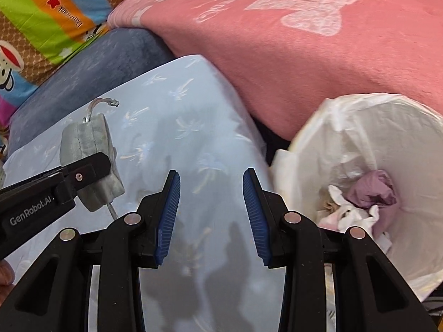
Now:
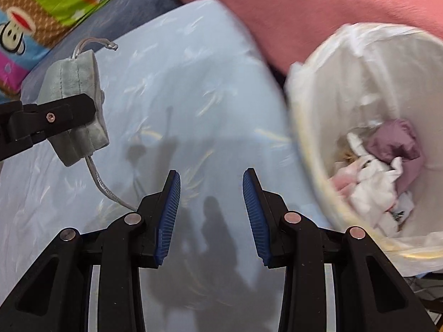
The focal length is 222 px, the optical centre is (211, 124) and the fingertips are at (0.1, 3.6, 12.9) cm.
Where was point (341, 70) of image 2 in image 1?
[323, 141]
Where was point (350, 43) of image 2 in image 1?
[333, 119]
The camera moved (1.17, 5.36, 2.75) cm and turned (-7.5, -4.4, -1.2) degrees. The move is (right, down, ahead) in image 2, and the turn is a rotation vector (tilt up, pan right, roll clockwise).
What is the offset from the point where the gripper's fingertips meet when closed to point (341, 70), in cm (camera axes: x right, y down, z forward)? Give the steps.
Same point in image 1: (323, 141)
Lens distortion: too large to triangulate
Depth ≈ 21.5 cm
Right of the camera ≈ 14.8 cm
Down from the camera ≈ -6.1 cm
Offset = (right, down, depth) - fingertips = (14.8, -6.1, 21.5) - (0.1, 3.6, 12.9) = (14.7, -9.7, 8.6) cm
Would closing now pinch that exact spot? no
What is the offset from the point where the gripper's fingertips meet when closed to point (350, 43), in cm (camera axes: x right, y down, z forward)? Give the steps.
Same point in image 1: (333, 119)
Lens distortion: too large to triangulate
Depth ≈ 18.5 cm
Right of the camera ≈ 14.4 cm
Down from the camera ≈ -8.4 cm
Offset = (right, down, depth) - fingertips = (14.4, -8.4, 18.5) - (0.1, 3.6, 12.9) = (14.3, -12.0, 5.6) cm
Would closing now pinch that exact spot? no
